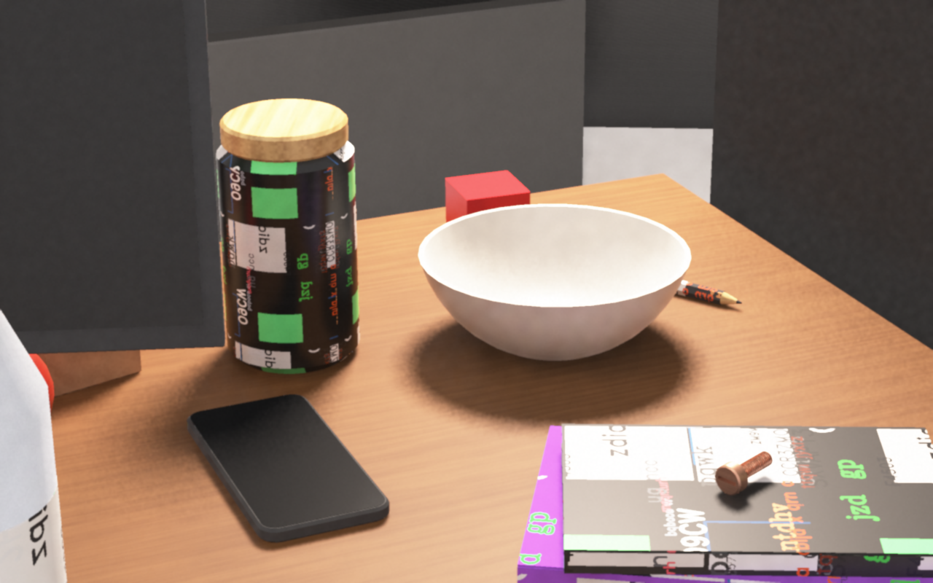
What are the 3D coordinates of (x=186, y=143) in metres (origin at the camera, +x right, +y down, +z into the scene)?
(-0.121, -0.064, 0.865)

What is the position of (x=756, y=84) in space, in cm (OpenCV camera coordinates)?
(20.3, -14.6, 141.0)

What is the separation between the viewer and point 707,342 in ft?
3.90

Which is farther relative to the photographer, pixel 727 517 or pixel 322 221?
pixel 322 221

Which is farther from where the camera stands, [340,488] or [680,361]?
[680,361]

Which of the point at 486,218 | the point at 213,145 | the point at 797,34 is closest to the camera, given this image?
the point at 213,145

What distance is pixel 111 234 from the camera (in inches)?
34.59

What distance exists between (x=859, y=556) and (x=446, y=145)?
2.58 m

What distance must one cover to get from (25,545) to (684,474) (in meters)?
0.38

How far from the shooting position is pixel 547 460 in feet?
3.32

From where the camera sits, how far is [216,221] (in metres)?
0.88

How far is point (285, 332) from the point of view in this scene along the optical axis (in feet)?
3.73

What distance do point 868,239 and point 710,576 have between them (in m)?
0.46

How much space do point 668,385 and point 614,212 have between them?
0.15 meters

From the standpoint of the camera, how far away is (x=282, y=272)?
3.682 ft

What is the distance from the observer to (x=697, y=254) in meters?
1.32

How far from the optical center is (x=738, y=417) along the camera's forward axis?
1.10m

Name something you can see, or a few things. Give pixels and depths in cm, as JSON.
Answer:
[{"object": "bowl", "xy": [554, 274], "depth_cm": 124.5}, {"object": "bolt", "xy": [740, 474], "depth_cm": 94.7}]
